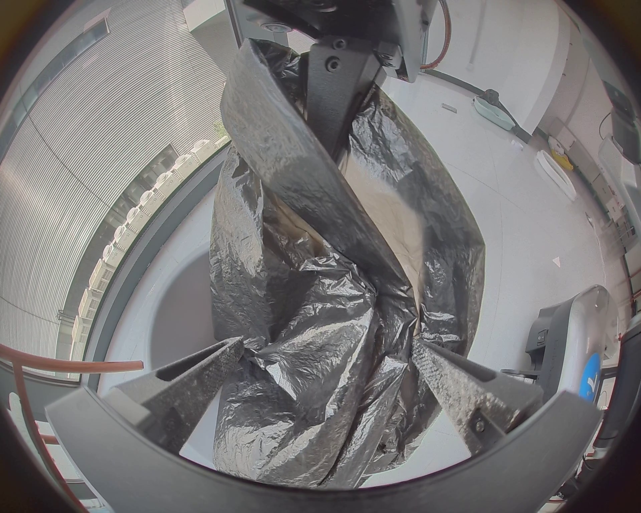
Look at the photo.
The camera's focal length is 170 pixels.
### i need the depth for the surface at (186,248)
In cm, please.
43.0 cm from the camera.

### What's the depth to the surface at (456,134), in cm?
About 62.0 cm from the camera.

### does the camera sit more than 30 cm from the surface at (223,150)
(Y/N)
Y

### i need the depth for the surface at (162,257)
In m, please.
The depth is 0.424 m.

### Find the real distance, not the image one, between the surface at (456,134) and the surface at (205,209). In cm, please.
Just about 117.1 cm.

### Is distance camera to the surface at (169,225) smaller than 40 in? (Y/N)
Y

